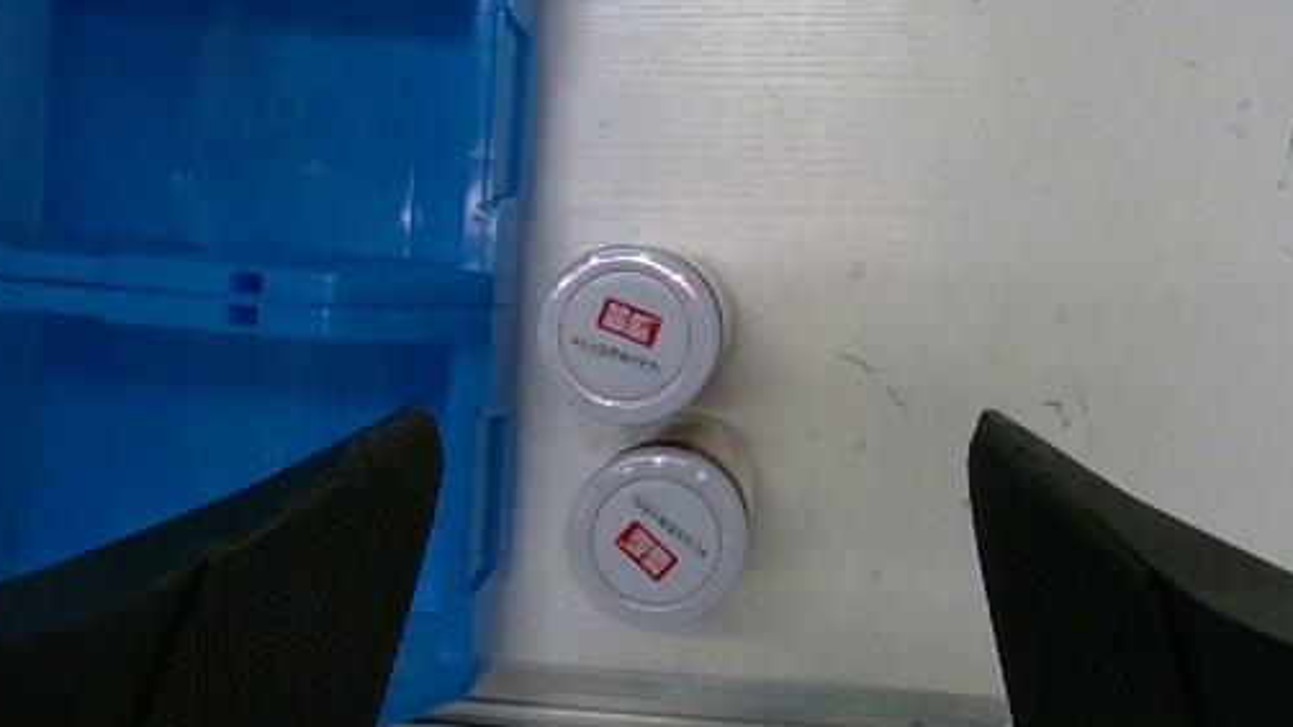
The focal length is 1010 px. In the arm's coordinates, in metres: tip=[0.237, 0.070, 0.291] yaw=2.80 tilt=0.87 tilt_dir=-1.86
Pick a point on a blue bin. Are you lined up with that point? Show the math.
Blue bin: pixel (232, 1)
Spot straight below the gripper: (771, 346)
Error right in the picture ~ -0.234 m
Error up in the picture ~ 0.147 m
Picture right, in the arm's axes = (cos(yaw), sin(yaw)) = (cos(2.80), sin(2.80)) = (-0.942, 0.335)
Picture up, in the arm's axes = (-sin(yaw), cos(yaw)) = (-0.335, -0.942)
Move = error right * picture right + error up * picture up = -0.234 * (-0.942, 0.335) + 0.147 * (-0.335, -0.942) = (0.171, -0.217) m
Target = tip + move = (0.237, 0.070) + (0.171, -0.217) = (0.408, -0.147) m
Distance to move = sqrt(0.171**2 + (-0.217)**2) = 0.276 m
Lined up (within 0.02 m)? 0.276 >= 0.02, so no
